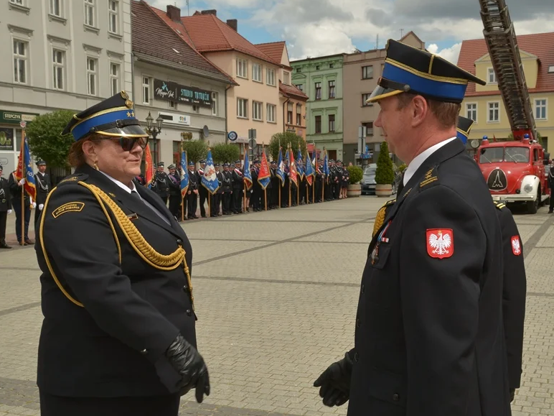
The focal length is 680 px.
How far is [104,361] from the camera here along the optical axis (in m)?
2.47

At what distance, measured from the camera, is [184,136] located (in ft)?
126

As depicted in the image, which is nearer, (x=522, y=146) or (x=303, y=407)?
(x=303, y=407)

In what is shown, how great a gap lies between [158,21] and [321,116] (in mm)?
28009

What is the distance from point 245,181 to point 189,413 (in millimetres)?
20457

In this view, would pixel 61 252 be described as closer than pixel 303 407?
Yes

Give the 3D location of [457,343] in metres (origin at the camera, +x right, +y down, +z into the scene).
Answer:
(0.48, 0.36, 1.82)

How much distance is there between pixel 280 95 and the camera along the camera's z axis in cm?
5424

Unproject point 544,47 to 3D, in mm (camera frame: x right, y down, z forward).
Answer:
(23737, -14210, 60293)

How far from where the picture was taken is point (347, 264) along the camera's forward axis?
1134 centimetres

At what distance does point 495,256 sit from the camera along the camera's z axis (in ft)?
6.47

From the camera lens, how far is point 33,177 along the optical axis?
16108 millimetres

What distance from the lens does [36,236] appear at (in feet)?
8.60

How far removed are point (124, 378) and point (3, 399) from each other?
294 centimetres

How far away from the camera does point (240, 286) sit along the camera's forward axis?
30.8ft

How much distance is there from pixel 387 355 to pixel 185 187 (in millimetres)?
19623

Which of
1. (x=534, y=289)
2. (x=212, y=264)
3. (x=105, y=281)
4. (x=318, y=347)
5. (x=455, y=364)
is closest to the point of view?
(x=455, y=364)

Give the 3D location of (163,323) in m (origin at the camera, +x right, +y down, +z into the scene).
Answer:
(-0.39, 0.40, 2.35)

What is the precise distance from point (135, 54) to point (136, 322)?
111 feet

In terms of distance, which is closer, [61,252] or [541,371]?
[61,252]

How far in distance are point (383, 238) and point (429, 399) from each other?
477 mm

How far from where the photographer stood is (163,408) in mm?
2628

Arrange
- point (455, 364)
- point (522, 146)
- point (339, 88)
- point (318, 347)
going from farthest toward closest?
point (339, 88), point (522, 146), point (318, 347), point (455, 364)
